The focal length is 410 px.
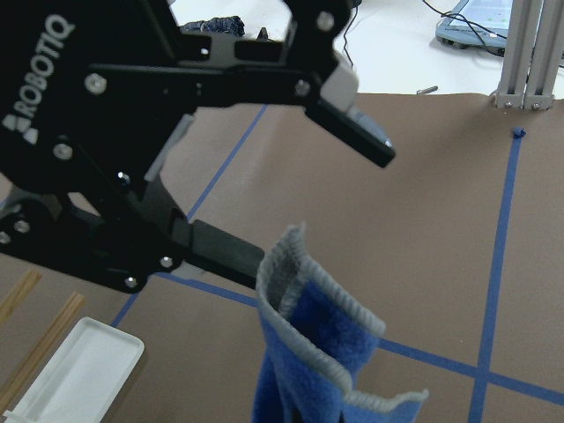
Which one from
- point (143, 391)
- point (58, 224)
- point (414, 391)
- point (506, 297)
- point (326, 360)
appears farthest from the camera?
point (143, 391)

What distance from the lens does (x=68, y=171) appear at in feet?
0.438

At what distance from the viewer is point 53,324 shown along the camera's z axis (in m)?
0.505

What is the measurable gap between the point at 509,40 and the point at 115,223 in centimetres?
54.8

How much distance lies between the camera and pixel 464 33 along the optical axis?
74.1 centimetres

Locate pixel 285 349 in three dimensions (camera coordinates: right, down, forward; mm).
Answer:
(2, 42, 124)

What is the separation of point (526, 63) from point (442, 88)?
157mm

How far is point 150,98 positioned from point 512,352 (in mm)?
383

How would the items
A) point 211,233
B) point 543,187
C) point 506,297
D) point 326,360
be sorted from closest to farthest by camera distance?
point 326,360, point 211,233, point 506,297, point 543,187

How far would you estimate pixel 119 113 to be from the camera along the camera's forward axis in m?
0.126

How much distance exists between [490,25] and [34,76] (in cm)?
81.7

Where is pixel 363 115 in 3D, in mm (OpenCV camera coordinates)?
(30, -35, 149)

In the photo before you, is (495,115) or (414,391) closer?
(414,391)

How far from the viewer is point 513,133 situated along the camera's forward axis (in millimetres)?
541

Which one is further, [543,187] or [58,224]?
[543,187]

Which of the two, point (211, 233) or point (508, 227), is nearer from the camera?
point (211, 233)

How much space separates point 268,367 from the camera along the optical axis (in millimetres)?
148

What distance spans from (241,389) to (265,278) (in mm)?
315

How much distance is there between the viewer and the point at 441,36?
0.753 metres

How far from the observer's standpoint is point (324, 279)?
0.420 ft

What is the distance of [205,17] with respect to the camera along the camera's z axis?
109.8 cm

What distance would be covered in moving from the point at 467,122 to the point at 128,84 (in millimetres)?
555

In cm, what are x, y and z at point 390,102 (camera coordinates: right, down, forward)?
(17.4, -17.2, 64.7)
